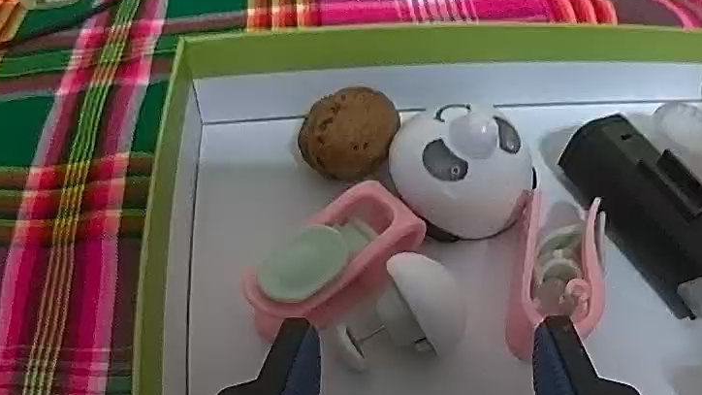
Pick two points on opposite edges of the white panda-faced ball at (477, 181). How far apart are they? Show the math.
Physical size ≈ 3.9 cm
Opposite edges: (414, 117), (514, 219)
Apparent size = sqrt((514 - 414)^2 + (219 - 117)^2) = 143 px
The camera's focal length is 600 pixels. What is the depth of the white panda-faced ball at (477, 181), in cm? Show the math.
Distance from the camera = focal length * physical size / apparent size = 600 * 3.9 / 143 = 16.4 cm
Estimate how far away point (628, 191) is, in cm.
16.3
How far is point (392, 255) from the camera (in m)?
0.14
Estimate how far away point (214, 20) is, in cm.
22.5
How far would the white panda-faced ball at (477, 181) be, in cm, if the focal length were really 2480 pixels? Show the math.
Distance from the camera = focal length * physical size / apparent size = 2480 * 3.9 / 143 = 67.6 cm
